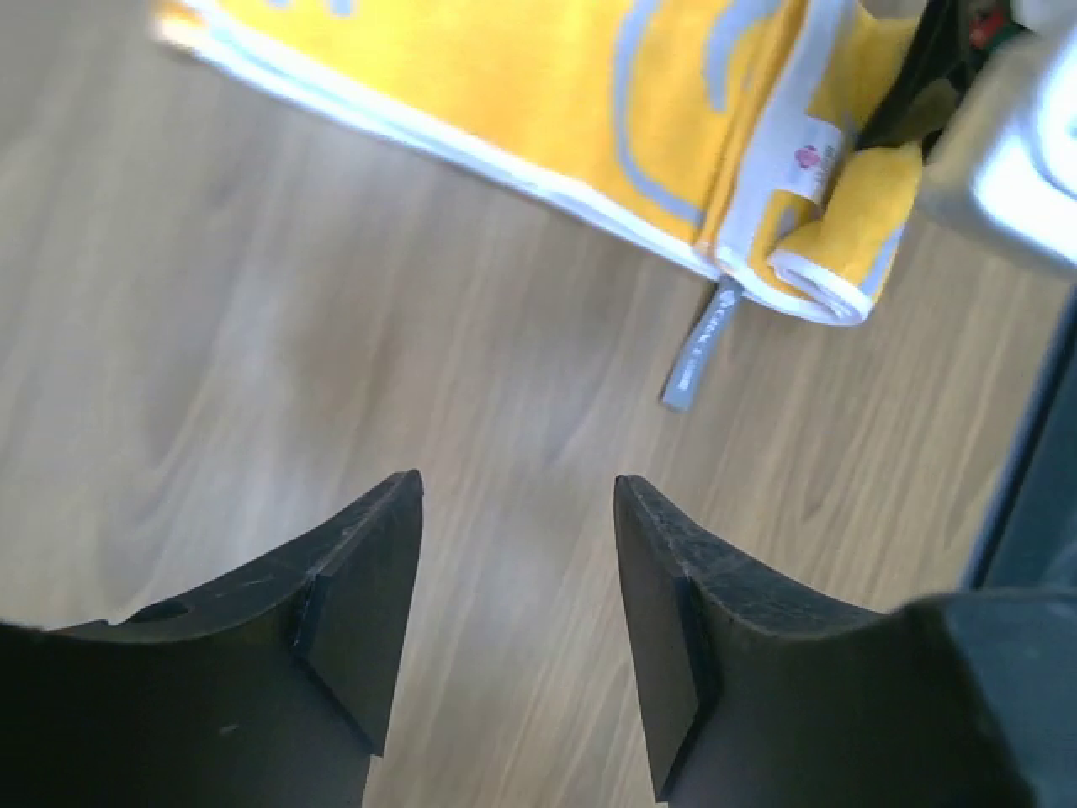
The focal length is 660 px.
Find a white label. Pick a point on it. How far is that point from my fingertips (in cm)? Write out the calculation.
Where the fingertips would meet: pixel (517, 485), depth: about 14.9 cm
White label: pixel (817, 150), depth: about 26.8 cm
Forward = object depth - fingertip depth = 26.8 - 14.9 = 11.9 cm
Right of the fingertips: about 11.8 cm
Down from the fingertips: about -12.4 cm
Straight-line distance = sqrt(forward^2 + right^2 + down^2) = sqrt(11.9^2 + 11.8^2 + (-12.4)^2) = 20.8 cm
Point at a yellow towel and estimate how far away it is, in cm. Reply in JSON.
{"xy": [685, 125], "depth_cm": 26.3}
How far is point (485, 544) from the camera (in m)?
0.279
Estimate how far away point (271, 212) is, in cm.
23.7
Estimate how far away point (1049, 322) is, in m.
0.342
